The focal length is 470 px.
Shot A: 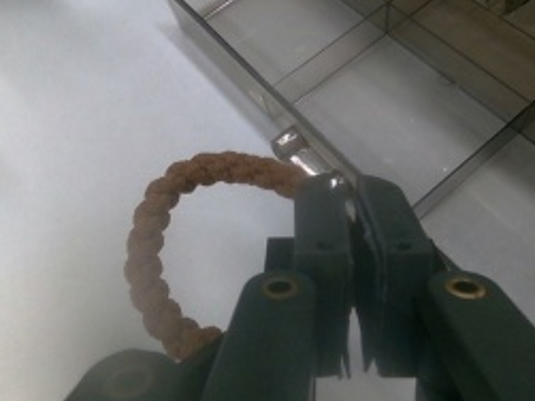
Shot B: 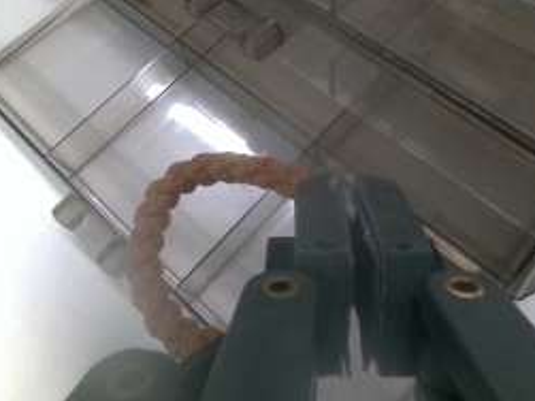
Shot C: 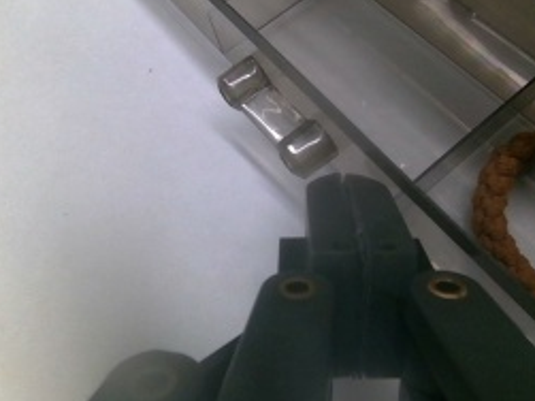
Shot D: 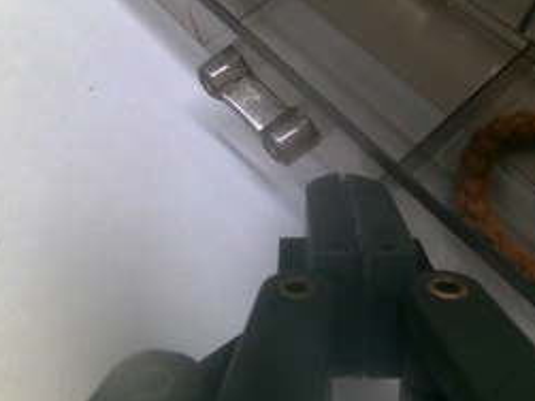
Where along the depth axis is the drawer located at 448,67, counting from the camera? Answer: 11.9 cm
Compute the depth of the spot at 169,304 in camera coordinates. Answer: 11.7 cm
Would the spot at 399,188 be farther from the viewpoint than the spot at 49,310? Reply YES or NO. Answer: NO
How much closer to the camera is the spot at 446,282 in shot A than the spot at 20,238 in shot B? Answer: 11.3 cm
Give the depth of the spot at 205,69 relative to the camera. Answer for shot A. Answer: 21.2 cm
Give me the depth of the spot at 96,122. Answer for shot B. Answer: 19.5 cm
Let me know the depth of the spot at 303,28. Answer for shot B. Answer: 12.3 cm
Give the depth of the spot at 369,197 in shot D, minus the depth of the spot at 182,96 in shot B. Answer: -10.9 cm
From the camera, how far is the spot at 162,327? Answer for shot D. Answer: 11.6 cm
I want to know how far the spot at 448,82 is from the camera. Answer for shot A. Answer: 18.4 cm
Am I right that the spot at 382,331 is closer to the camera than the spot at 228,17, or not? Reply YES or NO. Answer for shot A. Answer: YES
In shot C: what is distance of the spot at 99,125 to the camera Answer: 14.2 cm
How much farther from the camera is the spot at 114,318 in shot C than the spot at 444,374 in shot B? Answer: 5.8 cm
